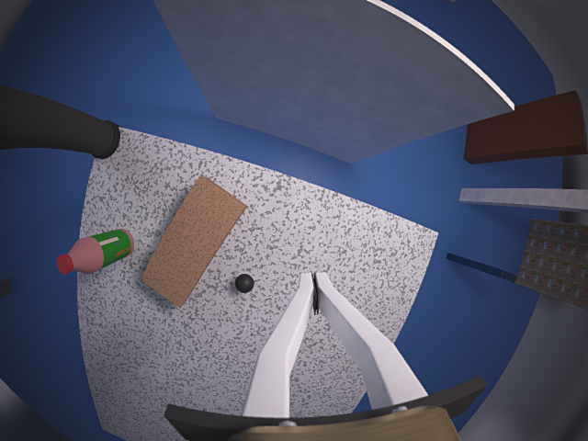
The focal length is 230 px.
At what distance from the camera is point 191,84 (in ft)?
4.094

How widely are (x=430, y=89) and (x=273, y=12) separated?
1.342ft

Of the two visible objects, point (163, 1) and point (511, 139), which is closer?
point (163, 1)

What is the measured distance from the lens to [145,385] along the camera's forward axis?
461 mm

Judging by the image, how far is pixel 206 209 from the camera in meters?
0.381

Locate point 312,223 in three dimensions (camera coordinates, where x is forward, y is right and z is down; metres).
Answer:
(0.483, 0.039, 0.007)

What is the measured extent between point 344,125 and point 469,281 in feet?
6.333

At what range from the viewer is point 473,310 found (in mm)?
1775

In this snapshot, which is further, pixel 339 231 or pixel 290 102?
pixel 290 102

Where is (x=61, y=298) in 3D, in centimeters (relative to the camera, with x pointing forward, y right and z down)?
(120.9, -199.8, 66.6)

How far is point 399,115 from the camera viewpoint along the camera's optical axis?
640mm

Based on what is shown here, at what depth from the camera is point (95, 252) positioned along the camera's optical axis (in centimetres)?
29.1

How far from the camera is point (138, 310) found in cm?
44.4

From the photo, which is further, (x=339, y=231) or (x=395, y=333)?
(x=395, y=333)

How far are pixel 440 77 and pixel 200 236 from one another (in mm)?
605

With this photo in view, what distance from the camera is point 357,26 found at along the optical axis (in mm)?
340

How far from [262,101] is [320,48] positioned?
0.484 m
